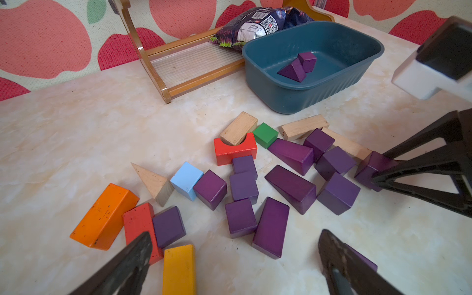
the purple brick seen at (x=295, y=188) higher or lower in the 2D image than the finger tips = higher
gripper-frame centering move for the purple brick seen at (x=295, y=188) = 3 in right, 2 in down
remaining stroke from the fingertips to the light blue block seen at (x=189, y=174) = 4 in
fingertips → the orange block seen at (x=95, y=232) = 6 in
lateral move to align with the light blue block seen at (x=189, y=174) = 2 in left
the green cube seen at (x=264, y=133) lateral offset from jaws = 2 in right
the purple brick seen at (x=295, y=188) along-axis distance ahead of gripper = 4 in
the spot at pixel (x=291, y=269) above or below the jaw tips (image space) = below
